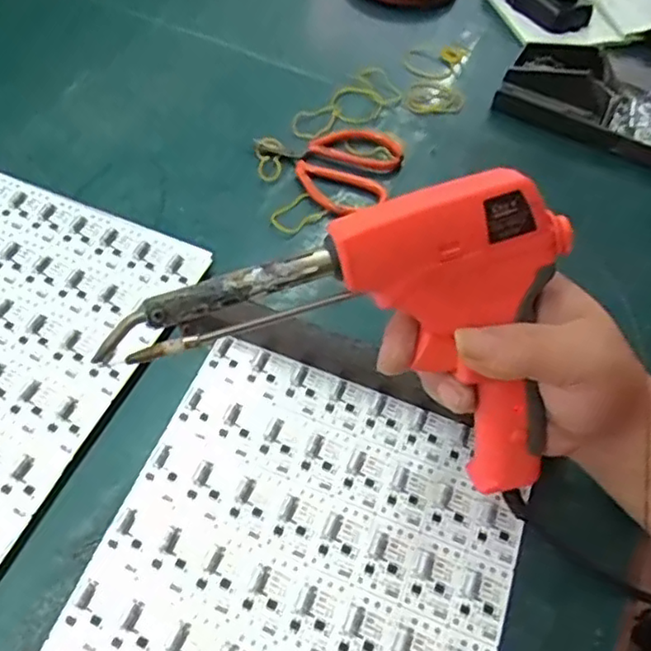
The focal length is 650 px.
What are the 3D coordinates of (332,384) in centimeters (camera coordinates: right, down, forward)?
(0.4, 3.6, 39.5)

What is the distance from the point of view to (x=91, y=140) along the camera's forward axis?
518 millimetres

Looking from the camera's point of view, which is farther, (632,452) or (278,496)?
(278,496)

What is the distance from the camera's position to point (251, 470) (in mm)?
360

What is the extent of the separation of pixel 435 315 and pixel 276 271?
68mm

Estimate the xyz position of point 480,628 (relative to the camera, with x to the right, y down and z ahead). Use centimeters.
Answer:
(7.7, 15.2, 32.7)

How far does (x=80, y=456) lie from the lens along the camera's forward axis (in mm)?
351

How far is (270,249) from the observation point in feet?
1.492

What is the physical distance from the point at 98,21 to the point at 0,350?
0.379 metres

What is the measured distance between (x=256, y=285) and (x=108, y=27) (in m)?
0.464

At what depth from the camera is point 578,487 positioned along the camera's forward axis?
1.194 feet

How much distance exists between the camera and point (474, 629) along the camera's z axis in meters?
0.326

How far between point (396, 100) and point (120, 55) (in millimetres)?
249

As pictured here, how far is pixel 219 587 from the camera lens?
323 millimetres

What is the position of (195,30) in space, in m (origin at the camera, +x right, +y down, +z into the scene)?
(-0.122, -0.274, 0.606)

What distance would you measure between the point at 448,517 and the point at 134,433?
183mm

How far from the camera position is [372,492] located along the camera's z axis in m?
0.360

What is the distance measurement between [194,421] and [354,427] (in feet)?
0.308

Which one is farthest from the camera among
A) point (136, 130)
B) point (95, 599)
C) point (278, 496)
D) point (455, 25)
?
point (455, 25)

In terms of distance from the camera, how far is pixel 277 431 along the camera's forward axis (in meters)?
0.375

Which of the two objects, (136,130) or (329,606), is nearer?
(329,606)

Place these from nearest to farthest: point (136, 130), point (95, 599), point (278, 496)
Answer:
point (95, 599), point (278, 496), point (136, 130)

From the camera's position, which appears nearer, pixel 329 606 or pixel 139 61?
pixel 329 606
